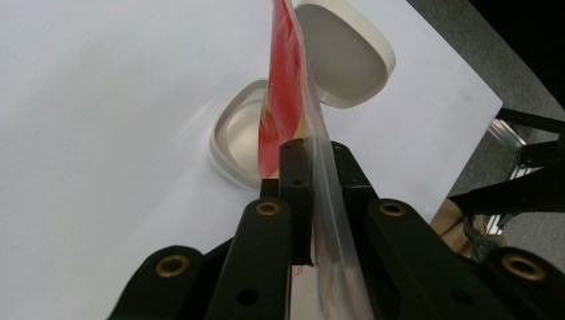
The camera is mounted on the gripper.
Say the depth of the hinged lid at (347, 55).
17.8 cm

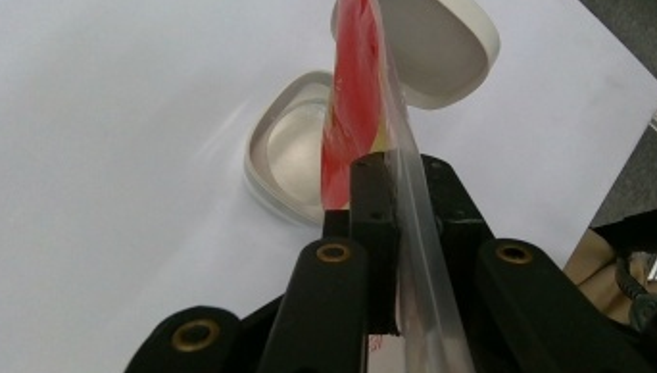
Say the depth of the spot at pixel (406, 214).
8.7 cm

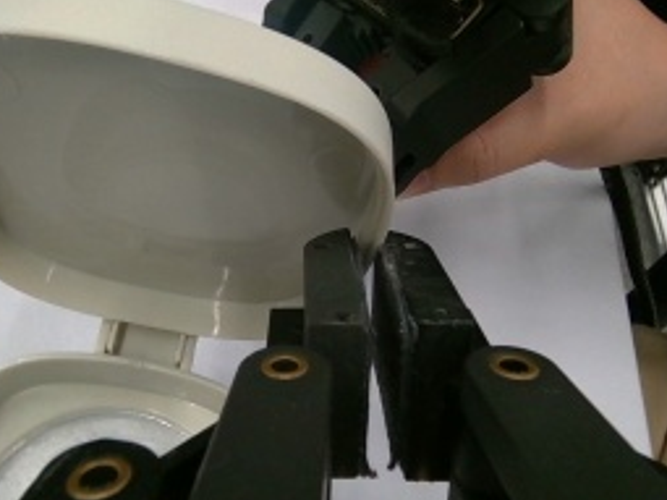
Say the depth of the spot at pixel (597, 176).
35.1 cm

